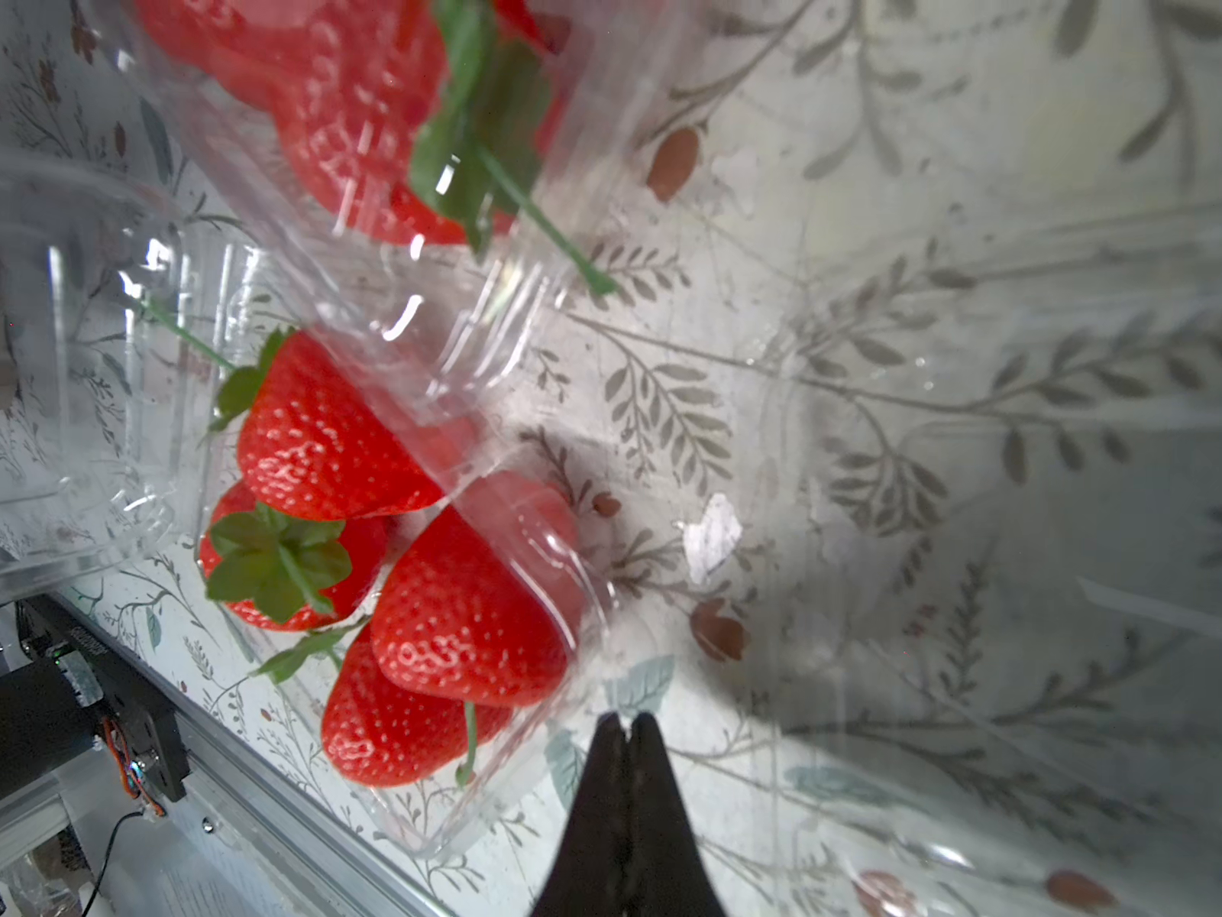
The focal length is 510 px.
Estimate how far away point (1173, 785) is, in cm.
7.3
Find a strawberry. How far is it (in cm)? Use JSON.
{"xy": [394, 733], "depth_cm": 11.5}
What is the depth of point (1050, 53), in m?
0.06
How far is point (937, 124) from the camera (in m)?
0.07
